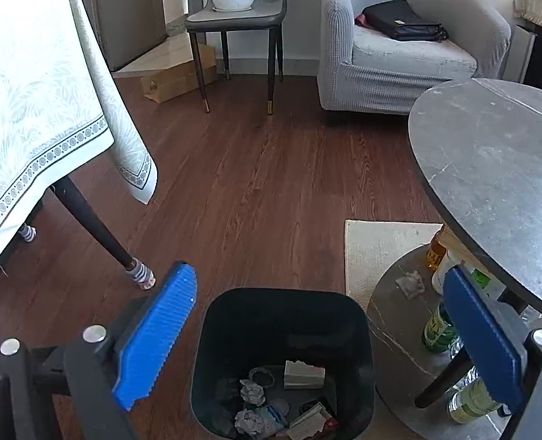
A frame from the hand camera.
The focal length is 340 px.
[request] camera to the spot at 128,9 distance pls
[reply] Approximately 76.8 inches.
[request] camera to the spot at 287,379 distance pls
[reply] Approximately 23.5 inches.
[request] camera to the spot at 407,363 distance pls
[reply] Approximately 20.0 inches.
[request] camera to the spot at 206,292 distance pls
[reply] Approximately 31.7 inches.
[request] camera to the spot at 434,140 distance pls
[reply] Approximately 11.7 inches.
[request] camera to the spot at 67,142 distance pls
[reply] Approximately 16.1 inches.
